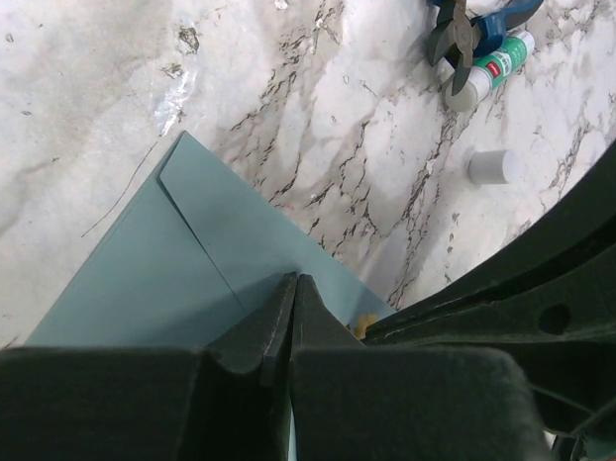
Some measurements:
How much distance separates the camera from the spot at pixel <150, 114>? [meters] Its depth is about 0.119 m.
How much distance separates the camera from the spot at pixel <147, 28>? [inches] It's about 4.6 in away.
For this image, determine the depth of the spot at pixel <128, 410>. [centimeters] That's 3.0 cm.
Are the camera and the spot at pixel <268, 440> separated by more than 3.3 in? no
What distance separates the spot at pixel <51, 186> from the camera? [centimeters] It's about 10.5 cm away.
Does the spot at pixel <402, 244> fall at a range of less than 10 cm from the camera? no
